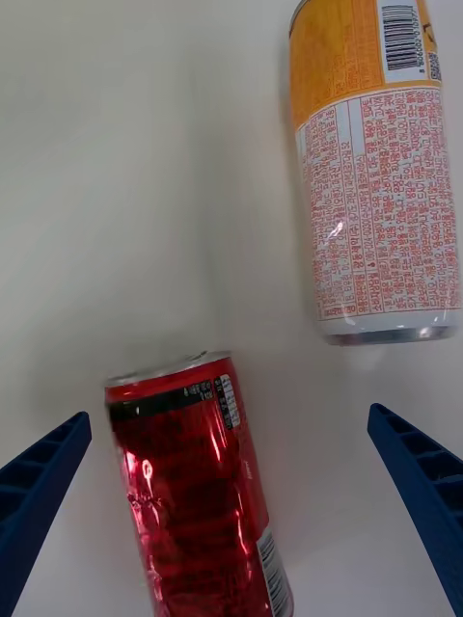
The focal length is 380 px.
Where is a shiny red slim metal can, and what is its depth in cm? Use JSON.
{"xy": [198, 492], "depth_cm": 12.4}
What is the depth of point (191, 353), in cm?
17.7
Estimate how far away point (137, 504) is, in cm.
12.7
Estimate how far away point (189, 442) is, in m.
0.125
